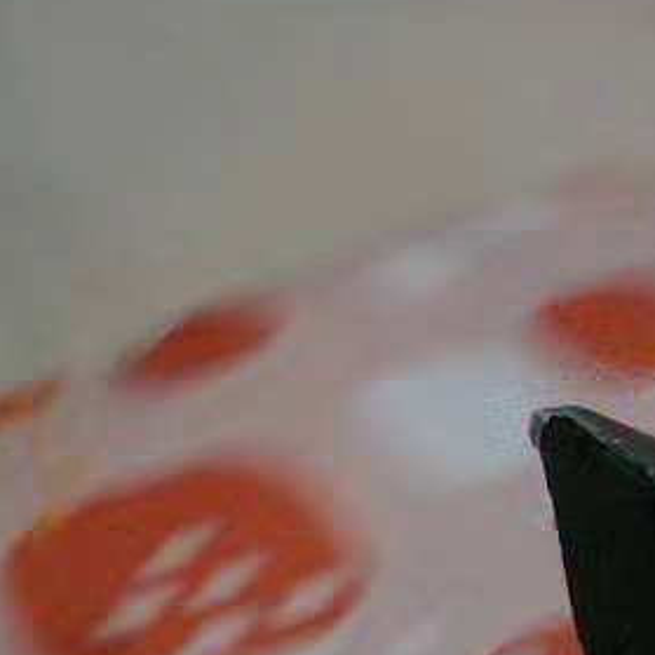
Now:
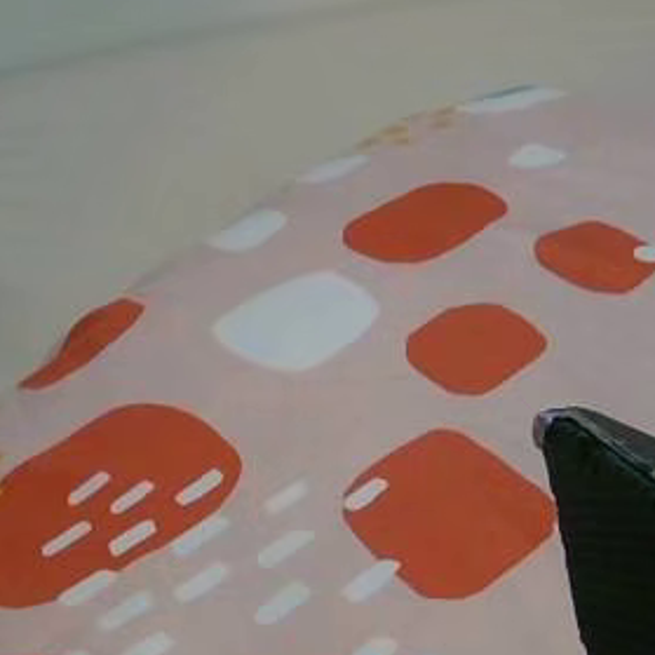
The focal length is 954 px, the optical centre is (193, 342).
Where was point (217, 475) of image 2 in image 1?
[330, 588]
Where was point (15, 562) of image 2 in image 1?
[67, 623]
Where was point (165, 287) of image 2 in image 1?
[304, 311]
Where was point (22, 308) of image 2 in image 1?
[108, 242]
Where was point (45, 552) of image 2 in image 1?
[106, 623]
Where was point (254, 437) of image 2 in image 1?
[383, 554]
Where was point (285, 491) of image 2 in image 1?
[407, 639]
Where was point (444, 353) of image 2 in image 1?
hidden
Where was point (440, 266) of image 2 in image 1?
[636, 392]
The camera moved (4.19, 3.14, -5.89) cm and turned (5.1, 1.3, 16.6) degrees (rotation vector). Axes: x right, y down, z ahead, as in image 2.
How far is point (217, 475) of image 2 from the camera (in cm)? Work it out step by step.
Same point in image 1: (330, 588)
Lens distortion: small
Corrected for the turn = (330, 588) rotated by (-5.1, -1.3, -16.6) degrees = (390, 631)
Parallax in x = 390 - 217 = 173 px
Pixels from centre = 390 - 193 = 197 px
Depth = (focal length * move right - pixels from centre * move ahead) / parallax = (954 * 4.19 - 197 * (-5.89)) / 173 = (3997.26 - (-1160.33)) / 173 = 5157.59 / 173 = 29.8 cm
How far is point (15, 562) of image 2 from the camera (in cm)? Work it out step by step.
Same point in image 1: (67, 623)
Lens distortion: small
Corrected for the turn = (67, 623) rotated by (-5.1, -1.3, -16.6) degrees = (142, 746)
Parallax in y = 746 - 562 = 184 px
Pixels from centre = 746 - 342 = 404 px
Depth = (focal length * move down - pixels from centre * move ahead) / parallax = (954 * 3.14 - 404 * (-5.89)) / 184 = (2995.56 - (-2379.56)) / 184 = 5375.12 / 184 = 29.2 cm
